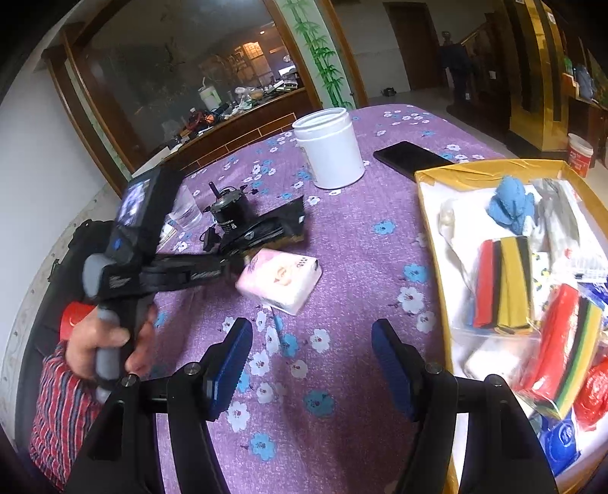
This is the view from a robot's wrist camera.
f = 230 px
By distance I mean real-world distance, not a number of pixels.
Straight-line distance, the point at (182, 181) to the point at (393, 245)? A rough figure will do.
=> 21 centimeters
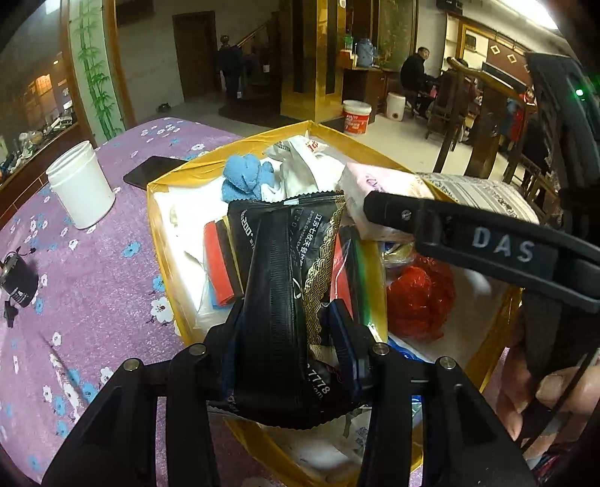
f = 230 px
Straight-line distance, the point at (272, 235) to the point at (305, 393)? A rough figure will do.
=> 7 centimeters
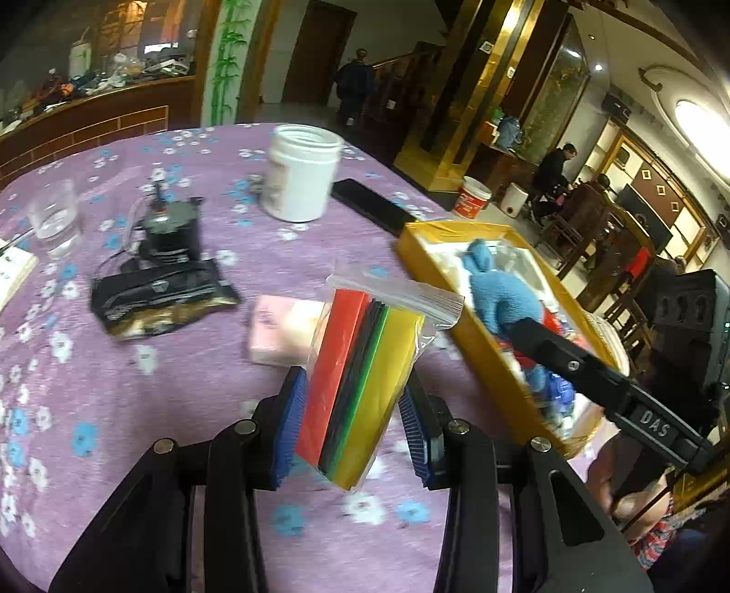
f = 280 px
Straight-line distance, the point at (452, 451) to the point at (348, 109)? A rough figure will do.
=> 355 centimeters
